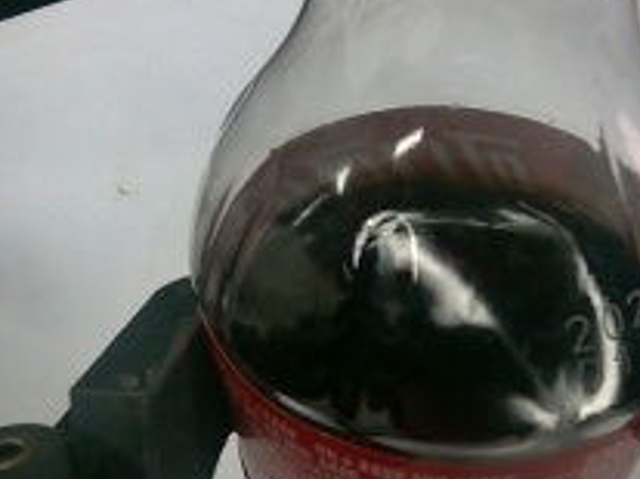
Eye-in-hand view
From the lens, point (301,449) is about 7.5 centimetres away.
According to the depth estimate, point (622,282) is 7.0 centimetres from the camera.
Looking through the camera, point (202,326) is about 9.1 centimetres away.
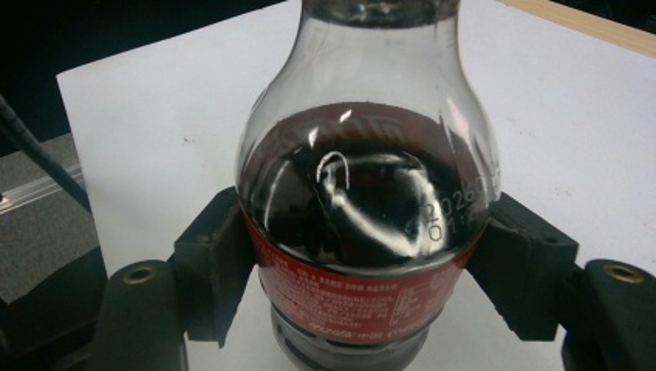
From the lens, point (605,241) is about 19.6 centimetres away.
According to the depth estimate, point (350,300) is 7.2 centimetres from the camera.
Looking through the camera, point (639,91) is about 27.8 centimetres away.
